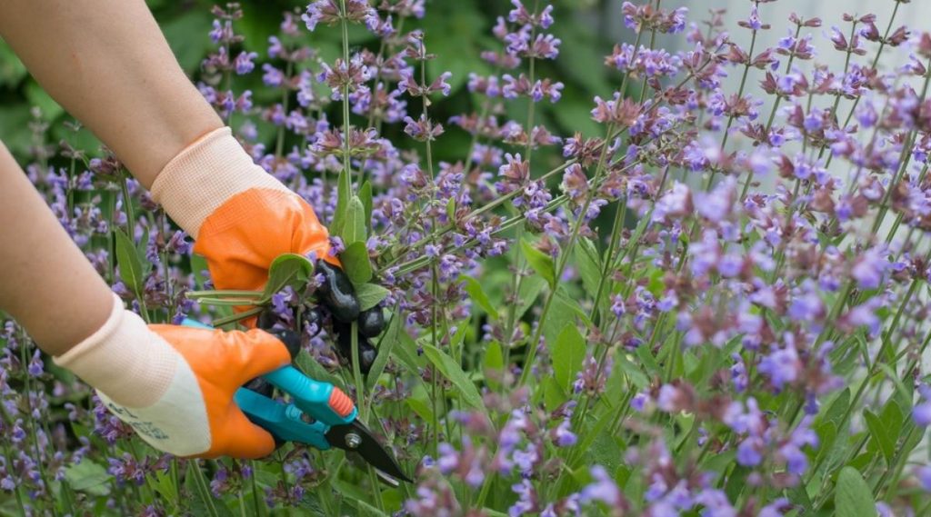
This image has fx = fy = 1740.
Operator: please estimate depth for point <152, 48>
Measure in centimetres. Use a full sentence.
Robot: Point <152, 48> appears at a camera distance of 134.0 centimetres.
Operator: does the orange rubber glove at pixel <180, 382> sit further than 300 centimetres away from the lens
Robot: No
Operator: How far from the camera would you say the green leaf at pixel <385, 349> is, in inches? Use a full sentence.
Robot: From where the picture was taken, the green leaf at pixel <385, 349> is about 50.0 inches away.
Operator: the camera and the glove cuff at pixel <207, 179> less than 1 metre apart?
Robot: No
